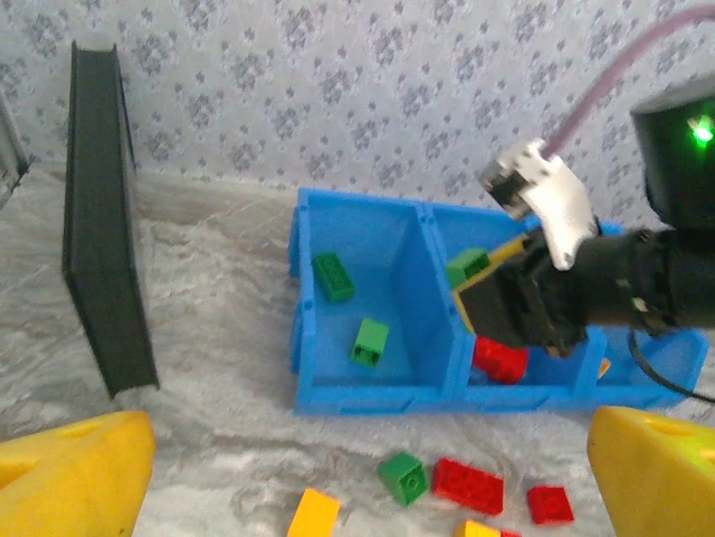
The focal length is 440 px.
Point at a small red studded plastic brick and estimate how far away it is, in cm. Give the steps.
Location: (465, 486)
Opposite edges: (435, 474), (503, 499)
Span in pixels = √((503 - 435)² + (499 - 474)²) = 72 px
True span ≈ 6.9 cm
Depth = focal length · true span / span in pixels = 440 · 6.9 / 72 = 42.2 cm
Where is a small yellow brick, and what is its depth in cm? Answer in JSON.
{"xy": [316, 515], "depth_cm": 35.5}
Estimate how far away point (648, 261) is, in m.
0.232
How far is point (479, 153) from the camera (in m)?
0.702
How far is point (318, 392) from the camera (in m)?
0.403
